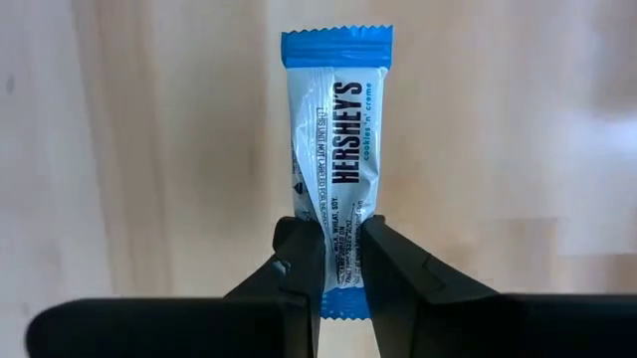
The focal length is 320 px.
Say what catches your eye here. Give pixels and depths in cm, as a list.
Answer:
- blue-and-white bar (335, 149): 9.1 cm

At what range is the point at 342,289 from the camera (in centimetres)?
9.6

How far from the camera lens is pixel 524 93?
5.36 inches

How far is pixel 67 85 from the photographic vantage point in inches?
4.80

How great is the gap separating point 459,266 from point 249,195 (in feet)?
0.322

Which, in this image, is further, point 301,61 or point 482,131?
point 482,131

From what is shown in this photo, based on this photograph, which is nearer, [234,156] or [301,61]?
[301,61]

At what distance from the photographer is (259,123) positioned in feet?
0.425

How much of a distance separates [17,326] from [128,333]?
0.493 ft

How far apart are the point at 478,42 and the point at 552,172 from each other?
0.067 metres

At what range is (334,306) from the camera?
3.80 inches

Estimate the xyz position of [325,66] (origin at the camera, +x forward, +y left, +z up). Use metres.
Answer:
(0.089, -0.003, 0.031)

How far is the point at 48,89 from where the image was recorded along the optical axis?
0.399 feet

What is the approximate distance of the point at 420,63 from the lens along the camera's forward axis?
13.1 centimetres

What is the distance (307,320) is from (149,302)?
0.100ft

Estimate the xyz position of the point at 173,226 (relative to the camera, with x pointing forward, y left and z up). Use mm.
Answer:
(133, 59, -20)

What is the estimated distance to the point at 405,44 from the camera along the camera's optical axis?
0.425ft
